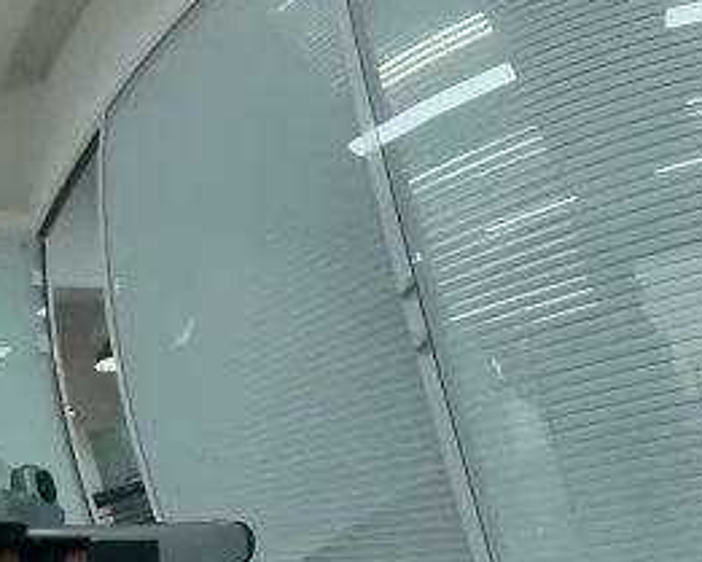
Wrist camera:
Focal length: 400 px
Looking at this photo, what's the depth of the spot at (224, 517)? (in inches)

approx. 40in

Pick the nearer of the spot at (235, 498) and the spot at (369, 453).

the spot at (369, 453)

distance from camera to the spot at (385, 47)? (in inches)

approx. 33in

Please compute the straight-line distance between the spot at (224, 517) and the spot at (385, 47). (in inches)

approx. 46in

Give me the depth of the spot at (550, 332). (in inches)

approx. 22in

